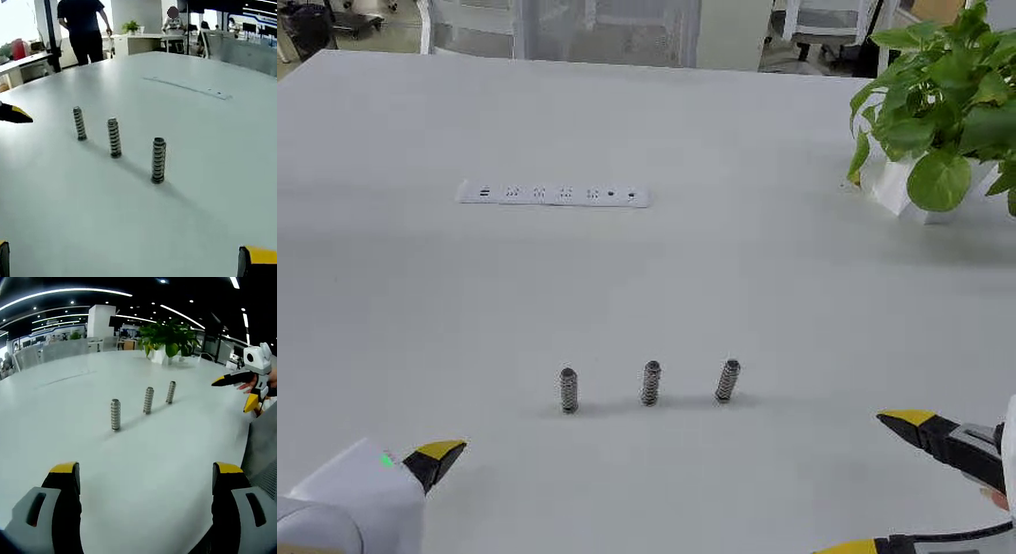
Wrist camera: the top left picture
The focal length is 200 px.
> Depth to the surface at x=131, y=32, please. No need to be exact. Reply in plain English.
Depth: 3.8 m.
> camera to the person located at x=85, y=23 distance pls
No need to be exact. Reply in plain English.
The person located at x=85, y=23 sits about 2.0 m away.
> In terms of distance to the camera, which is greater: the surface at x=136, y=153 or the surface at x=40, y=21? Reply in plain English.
It would be the surface at x=40, y=21.
